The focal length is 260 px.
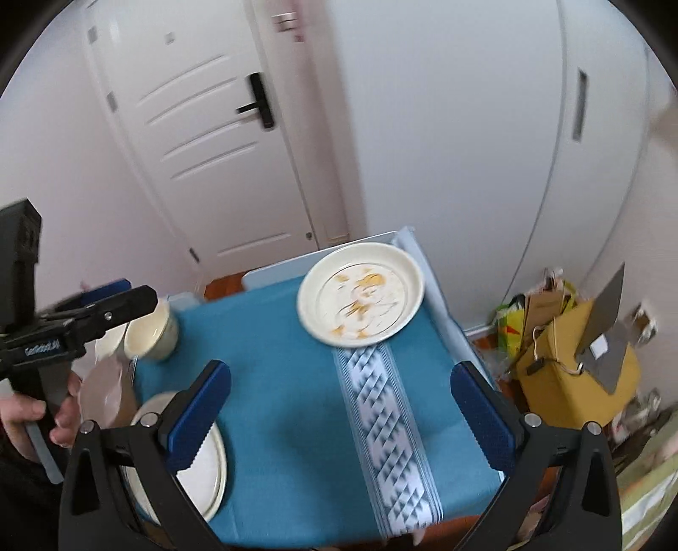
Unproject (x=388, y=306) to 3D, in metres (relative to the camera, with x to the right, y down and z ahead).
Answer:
(0.071, 0.023, 0.376)

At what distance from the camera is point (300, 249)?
5.213 feet

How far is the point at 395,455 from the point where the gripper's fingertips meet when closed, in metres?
0.21

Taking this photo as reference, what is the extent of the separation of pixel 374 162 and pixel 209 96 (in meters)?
0.93

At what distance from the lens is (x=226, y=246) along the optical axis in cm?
144.9

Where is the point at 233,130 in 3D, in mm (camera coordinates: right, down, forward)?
(-478, -719, 945)

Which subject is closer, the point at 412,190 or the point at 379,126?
the point at 379,126

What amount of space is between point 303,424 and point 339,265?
0.25 metres

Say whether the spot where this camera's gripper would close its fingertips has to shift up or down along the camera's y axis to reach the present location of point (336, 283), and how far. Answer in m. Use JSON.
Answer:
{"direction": "up", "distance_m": 0.047}

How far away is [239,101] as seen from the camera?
84.0 cm

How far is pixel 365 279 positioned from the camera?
40.9cm

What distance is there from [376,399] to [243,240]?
53.39 inches

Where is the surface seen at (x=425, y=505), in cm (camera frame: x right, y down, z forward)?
(9.8, 24.7, 21.0)

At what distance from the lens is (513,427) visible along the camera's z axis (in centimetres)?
6.0

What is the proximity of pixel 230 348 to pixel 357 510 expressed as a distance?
0.980ft

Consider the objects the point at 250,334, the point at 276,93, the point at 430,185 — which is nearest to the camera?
the point at 250,334

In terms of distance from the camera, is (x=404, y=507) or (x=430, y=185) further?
(x=430, y=185)

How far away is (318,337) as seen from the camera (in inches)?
13.97

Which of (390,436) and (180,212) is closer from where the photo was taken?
(390,436)

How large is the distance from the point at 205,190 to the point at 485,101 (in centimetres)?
126.6

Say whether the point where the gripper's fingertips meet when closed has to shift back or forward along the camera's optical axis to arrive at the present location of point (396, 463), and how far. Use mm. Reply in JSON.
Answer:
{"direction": "forward", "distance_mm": 123}

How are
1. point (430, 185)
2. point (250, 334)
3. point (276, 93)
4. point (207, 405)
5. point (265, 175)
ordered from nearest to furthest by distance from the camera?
point (207, 405) < point (250, 334) < point (430, 185) < point (276, 93) < point (265, 175)

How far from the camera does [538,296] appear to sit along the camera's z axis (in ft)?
2.56

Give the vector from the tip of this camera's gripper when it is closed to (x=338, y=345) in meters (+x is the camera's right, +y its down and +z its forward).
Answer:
(-0.003, 0.038, 0.219)

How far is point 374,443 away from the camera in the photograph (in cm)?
27.2

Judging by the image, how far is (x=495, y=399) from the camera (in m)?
0.07

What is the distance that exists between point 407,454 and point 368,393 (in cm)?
9.5
